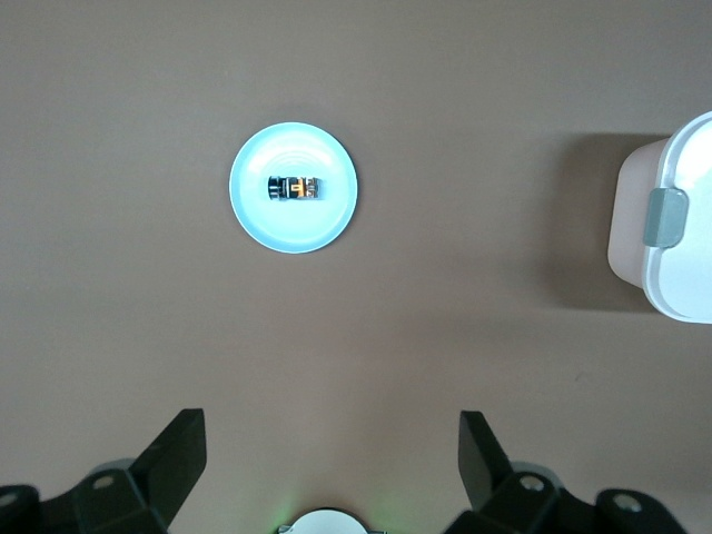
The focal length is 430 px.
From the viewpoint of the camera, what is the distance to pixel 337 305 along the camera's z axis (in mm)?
667

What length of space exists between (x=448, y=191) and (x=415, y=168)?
6.0cm

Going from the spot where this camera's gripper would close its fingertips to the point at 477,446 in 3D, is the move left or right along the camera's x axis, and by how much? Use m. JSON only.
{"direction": "right", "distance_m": 0.045}

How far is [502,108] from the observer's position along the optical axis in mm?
607

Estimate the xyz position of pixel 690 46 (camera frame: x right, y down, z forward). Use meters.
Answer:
(0.449, -0.307, 0.583)

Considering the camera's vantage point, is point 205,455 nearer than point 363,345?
Yes

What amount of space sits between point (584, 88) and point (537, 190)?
15.2cm

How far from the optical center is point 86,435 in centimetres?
72.4

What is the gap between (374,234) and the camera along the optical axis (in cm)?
64.6

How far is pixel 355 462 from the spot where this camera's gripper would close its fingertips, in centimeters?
60.6

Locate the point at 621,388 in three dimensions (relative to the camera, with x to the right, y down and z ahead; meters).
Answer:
(0.413, 0.185, 0.674)

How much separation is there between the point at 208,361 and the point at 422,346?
0.34m

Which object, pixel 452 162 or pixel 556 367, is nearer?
pixel 452 162

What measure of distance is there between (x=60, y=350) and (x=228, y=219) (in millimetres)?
361

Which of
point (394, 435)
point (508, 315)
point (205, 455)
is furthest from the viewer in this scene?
point (394, 435)

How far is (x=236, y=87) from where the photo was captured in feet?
2.02

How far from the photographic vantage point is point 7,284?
681mm

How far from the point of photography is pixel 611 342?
66.1 centimetres

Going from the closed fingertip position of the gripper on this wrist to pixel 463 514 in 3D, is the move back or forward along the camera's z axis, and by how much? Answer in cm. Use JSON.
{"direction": "back", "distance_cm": 7.7}

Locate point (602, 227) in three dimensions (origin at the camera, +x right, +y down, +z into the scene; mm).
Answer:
(358, -65, 631)

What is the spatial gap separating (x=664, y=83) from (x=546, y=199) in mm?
218

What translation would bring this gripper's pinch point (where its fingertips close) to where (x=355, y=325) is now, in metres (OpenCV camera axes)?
(0.004, 0.021, 0.508)

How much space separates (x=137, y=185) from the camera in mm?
646

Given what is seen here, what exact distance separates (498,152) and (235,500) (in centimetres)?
70.9

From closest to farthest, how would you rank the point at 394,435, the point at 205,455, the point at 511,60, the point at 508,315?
the point at 205,455 → the point at 511,60 → the point at 508,315 → the point at 394,435

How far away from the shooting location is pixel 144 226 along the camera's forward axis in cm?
65.7

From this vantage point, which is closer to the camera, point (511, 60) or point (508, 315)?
point (511, 60)
